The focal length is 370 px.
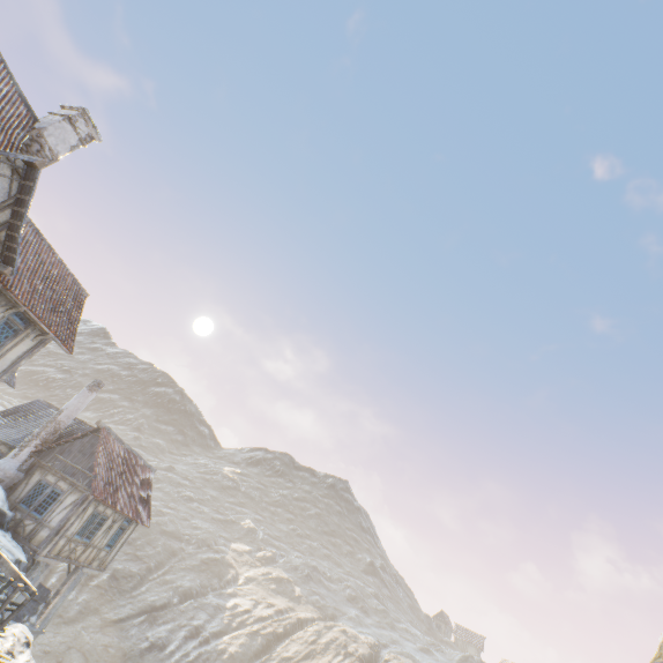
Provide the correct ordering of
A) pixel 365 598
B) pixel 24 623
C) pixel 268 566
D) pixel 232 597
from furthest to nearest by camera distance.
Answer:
pixel 365 598 → pixel 268 566 → pixel 232 597 → pixel 24 623

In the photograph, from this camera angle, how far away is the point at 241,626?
43.0 meters

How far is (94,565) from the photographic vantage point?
21520 mm

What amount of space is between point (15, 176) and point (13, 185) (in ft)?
1.02

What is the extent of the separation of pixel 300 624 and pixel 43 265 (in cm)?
5292

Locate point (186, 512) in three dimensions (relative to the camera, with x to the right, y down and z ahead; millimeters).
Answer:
(-25947, 32514, 67359)

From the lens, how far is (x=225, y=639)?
39355 millimetres

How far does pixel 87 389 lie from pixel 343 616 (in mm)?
56378

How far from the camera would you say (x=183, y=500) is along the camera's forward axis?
236ft

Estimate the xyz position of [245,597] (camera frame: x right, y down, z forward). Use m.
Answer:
(-11.23, 35.04, 49.23)

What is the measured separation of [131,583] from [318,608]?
1091 inches

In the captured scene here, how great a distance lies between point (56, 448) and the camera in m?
20.7

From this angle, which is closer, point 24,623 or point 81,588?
point 24,623

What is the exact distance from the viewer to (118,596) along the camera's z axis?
39.6 metres

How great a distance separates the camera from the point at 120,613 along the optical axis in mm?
37423

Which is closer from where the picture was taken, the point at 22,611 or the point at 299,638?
the point at 22,611

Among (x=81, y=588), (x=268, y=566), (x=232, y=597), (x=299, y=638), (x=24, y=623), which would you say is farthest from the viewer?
(x=268, y=566)

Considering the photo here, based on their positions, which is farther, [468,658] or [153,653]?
[468,658]

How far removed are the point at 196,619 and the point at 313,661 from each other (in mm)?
13490

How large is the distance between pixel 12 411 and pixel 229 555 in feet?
153

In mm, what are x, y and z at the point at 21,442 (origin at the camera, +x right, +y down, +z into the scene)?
(-17655, 6358, 21523)

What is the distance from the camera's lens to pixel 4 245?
41.1 feet

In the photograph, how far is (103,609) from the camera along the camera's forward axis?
37136 mm
